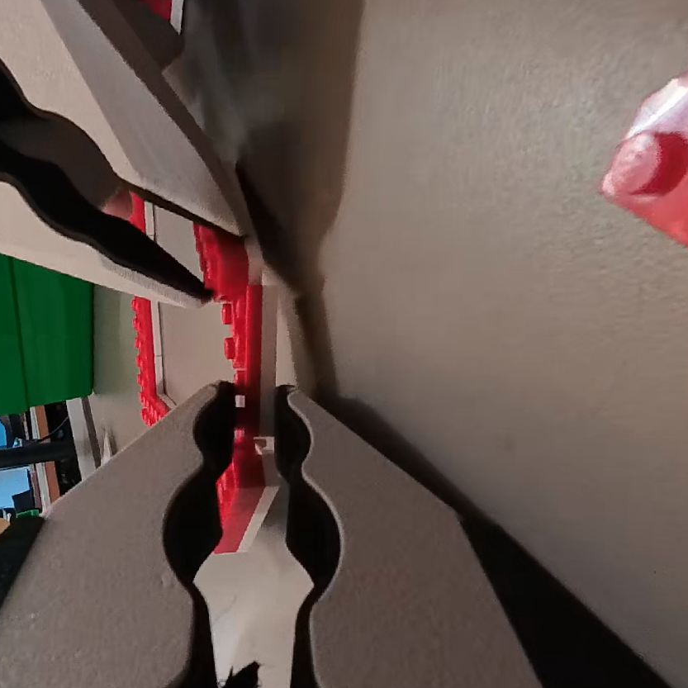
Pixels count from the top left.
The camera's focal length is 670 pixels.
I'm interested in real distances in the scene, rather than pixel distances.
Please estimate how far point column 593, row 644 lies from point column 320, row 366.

My estimate is 0.080 m.

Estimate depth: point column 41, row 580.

The depth is 0.076 m.

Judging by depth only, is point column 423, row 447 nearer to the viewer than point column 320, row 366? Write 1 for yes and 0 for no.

1

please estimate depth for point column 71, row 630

Depth: 0.069 m.

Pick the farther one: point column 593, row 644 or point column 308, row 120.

I think point column 308, row 120.

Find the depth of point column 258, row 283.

0.145 m or so.

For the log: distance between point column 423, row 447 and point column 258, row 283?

About 0.055 m, straight-line.

